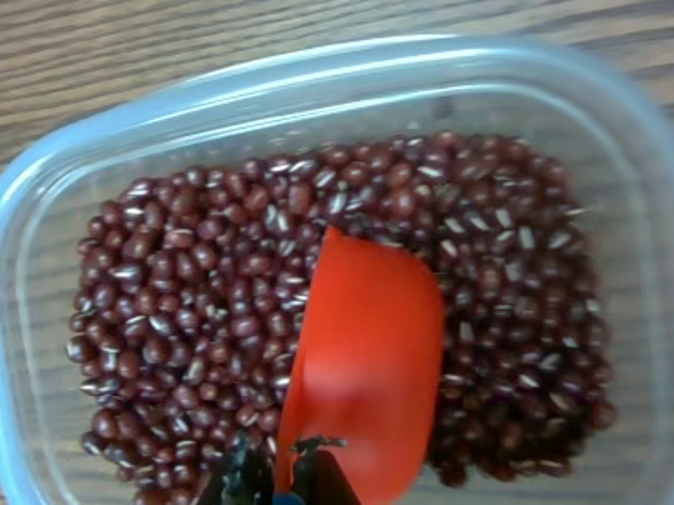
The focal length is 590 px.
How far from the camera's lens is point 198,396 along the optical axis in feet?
0.505

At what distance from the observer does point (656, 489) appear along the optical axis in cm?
11.7

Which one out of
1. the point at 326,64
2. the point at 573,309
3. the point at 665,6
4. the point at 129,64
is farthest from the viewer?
the point at 129,64

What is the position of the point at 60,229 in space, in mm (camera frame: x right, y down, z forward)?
(-71, -6, 146)

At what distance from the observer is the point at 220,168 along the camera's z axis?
6.10 inches

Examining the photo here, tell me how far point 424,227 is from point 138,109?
2.90 inches

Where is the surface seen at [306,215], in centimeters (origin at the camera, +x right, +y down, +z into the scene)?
(-0.8, -1.0, 15.3)

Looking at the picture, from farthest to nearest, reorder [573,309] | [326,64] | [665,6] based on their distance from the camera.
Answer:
[665,6], [573,309], [326,64]

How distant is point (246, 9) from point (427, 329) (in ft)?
0.416

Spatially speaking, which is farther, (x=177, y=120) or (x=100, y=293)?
(x=100, y=293)

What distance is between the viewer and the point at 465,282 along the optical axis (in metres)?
0.151

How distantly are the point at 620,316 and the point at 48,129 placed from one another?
0.632 ft

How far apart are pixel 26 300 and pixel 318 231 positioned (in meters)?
0.075

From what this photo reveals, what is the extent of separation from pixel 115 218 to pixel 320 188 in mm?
56

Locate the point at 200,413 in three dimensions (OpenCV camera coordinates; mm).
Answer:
(-36, 43, 154)

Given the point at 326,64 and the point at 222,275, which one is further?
the point at 222,275

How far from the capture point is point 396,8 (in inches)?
7.37

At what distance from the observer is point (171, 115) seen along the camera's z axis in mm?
125

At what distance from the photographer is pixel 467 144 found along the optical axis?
0.151m

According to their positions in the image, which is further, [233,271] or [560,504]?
[560,504]

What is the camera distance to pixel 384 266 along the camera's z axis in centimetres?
13.4

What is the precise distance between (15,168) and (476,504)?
166 millimetres

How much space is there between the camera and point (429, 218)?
150 mm
